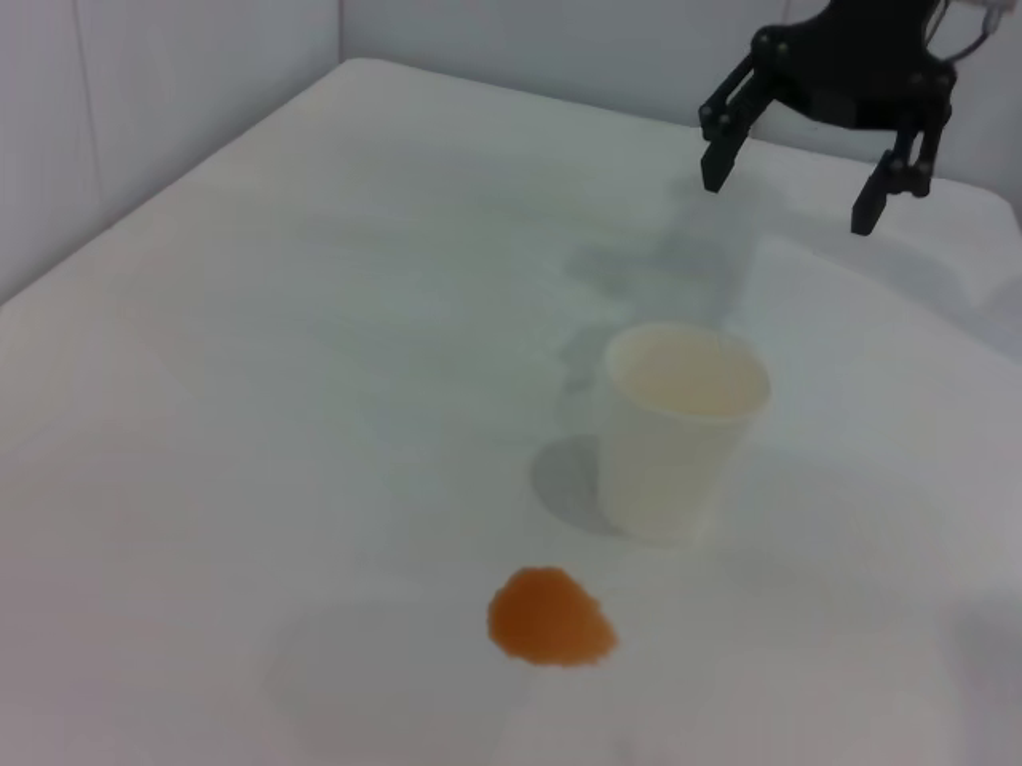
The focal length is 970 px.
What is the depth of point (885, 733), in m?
0.378
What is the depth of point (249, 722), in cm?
34.2
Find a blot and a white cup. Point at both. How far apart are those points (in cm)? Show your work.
Blot: at (545, 621), depth ≈ 39.6 cm
White cup: at (682, 390), depth ≈ 44.8 cm
Difference across the image ≈ 11.5 cm
Depth difference = 44.8 - 39.6 = 5.2 cm
Straight-line distance = √(difference across the image² + depth difference²) = √(11.5² + 5.2²) = 12.6 cm
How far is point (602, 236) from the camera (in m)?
0.678
